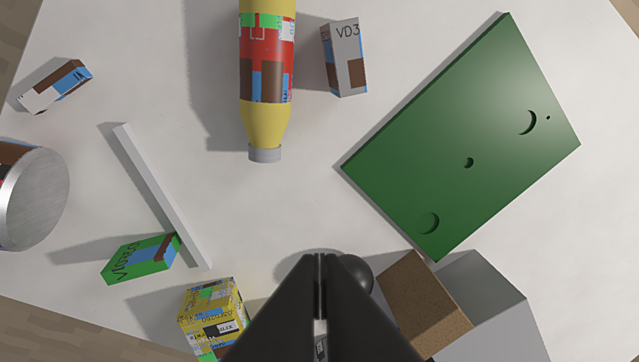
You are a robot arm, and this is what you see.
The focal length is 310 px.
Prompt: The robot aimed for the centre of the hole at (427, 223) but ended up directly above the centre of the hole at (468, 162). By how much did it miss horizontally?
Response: 82 mm

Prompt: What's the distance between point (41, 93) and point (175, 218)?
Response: 147 mm

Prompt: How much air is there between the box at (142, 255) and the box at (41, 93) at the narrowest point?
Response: 141 mm

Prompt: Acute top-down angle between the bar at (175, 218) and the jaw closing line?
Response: 72 deg

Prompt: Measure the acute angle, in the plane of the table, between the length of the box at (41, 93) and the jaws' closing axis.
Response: 30 deg

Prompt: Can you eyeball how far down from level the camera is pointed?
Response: 66 deg

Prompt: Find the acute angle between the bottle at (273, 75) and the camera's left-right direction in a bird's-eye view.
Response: 85 deg

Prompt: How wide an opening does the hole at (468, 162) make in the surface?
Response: 13 mm

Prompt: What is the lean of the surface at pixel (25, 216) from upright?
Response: 0 deg

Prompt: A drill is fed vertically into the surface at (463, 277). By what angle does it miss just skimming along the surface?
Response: 0 deg

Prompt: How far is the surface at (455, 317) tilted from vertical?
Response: 90 deg

